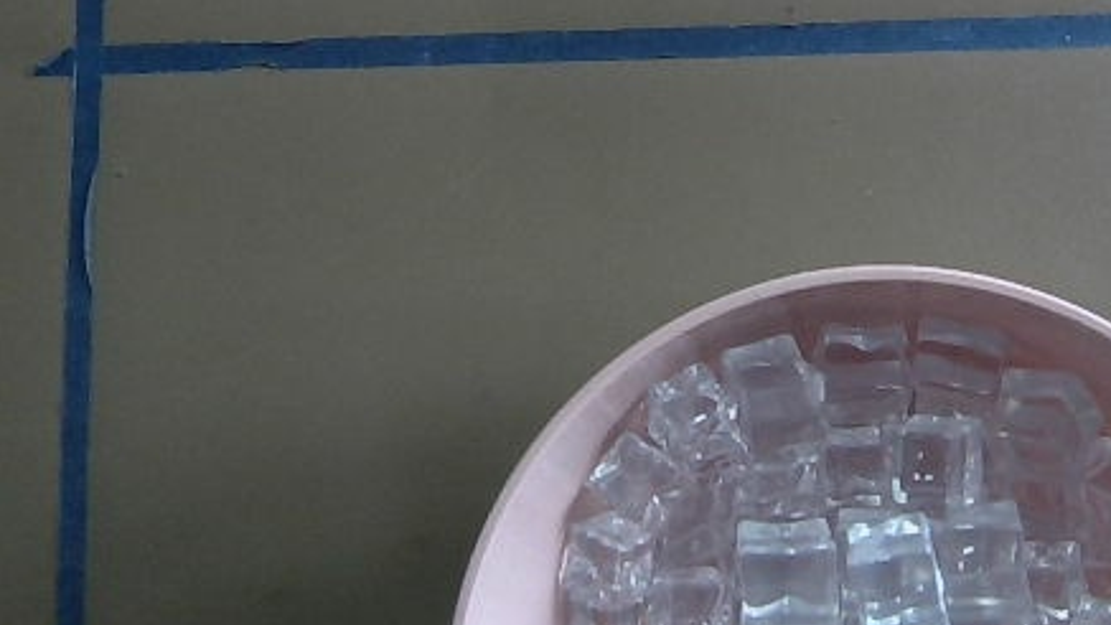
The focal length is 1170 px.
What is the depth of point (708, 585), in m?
0.310
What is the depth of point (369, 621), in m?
0.371
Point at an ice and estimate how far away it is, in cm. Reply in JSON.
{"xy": [784, 557], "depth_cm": 30.0}
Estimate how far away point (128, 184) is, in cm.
38.6
